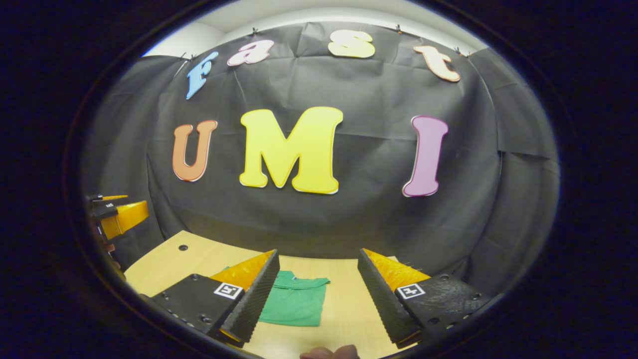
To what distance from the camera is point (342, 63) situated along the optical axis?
0.447 m

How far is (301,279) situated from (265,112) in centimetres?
68.7

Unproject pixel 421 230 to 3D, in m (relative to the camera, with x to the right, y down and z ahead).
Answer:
(0.407, 0.213, 0.528)

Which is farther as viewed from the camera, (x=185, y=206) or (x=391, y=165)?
(x=185, y=206)

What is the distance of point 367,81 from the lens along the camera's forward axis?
454mm

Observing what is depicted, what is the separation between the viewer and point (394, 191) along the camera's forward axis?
0.488 meters

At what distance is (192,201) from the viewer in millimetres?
536

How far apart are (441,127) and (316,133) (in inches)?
17.81

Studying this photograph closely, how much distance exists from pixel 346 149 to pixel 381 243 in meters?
0.440

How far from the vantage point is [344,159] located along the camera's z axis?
1.587ft

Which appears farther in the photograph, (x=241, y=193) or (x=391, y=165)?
(x=241, y=193)

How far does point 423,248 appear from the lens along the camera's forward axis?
538 millimetres

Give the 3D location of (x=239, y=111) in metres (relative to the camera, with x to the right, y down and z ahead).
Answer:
(-0.301, -0.304, 0.488)

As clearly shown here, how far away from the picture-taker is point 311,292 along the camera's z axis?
1.359ft

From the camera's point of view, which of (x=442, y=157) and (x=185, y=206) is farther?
(x=185, y=206)

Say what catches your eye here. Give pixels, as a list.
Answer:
- shirt [294,304]

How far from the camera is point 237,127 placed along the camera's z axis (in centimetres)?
49.4

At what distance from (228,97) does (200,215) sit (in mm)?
580
